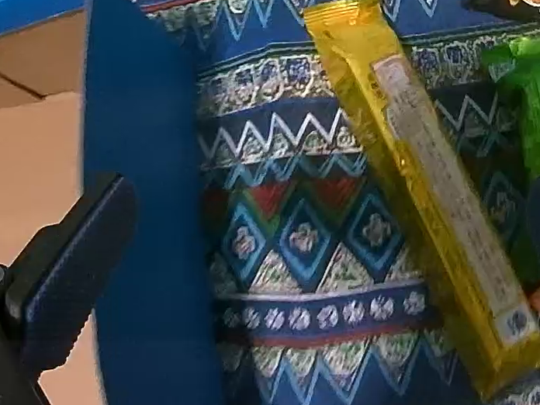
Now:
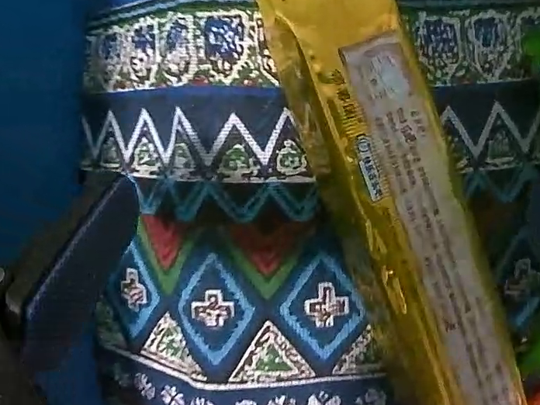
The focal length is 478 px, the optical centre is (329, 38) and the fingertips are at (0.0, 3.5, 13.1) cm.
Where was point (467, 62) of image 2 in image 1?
[445, 73]
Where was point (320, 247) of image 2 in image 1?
[369, 190]
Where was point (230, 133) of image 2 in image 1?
[307, 125]
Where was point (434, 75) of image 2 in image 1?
[426, 82]
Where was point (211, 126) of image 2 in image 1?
[295, 122]
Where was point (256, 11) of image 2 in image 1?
[316, 54]
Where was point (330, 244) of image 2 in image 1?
[374, 189]
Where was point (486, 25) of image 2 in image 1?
[454, 50]
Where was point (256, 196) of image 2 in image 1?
[326, 162]
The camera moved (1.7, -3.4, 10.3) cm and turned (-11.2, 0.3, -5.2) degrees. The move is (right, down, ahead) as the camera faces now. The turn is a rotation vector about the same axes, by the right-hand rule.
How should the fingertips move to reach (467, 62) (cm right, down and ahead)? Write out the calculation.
Match in image 1: (445, 73)
Lens distortion: small
With the camera's turn undone = (445, 73) rotated by (11.2, -0.3, 5.2) degrees = (443, -10)
Disparity in y = -10 - 62 = -72 px
Pixels from centre = -10 - 38 = -48 px
Depth = (focal length * move down - pixels from centre * move ahead) / disparity = (478 * (-3.4) - (-48) * 10.3) / (-72) = (-1625.2 - (-494.4)) / (-72) = -1130.8 / (-72) = 15.7 cm
Right of the camera = (x - centre x) * depth / focal length = (467 - 329) * 15.7 / 478 = 4.5 cm
Down from the camera = (y - centre y) * depth / focal length = (62 - 38) * 15.7 / 478 = 0.8 cm
From the fingertips = (right, down, depth) - fingertips = (4.5, 0.8, 15.7) - (0.0, 3.5, 13.1) = (4.5, -2.7, 2.6) cm
Would closing now pinch that exact spot? no
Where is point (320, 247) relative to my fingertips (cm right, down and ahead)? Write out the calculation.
Match in image 1: (369, 190)
Lens distortion: noticeable, but triangulation still works here
With the camera's turn undone = (369, 190) rotated by (11.2, -0.3, 5.2) degrees = (356, 95)
Disparity in y = 95 - 247 = -152 px
Pixels from centre = 95 - 38 = 57 px
Depth = (focal length * move down - pixels from centre * move ahead) / disparity = (478 * (-3.4) - 57 * 10.3) / (-152) = (-1625.2 - 587.1) / (-152) = -2212.3 / (-152) = 14.6 cm
Right of the camera ~ -0.3 cm
Down from the camera ~ 6.9 cm
From the fingertips = (right, down, depth) - fingertips = (-0.3, 6.9, 14.6) - (0.0, 3.5, 13.1) = (-0.3, 3.4, 1.5) cm
Would closing now pinch that exact spot? no
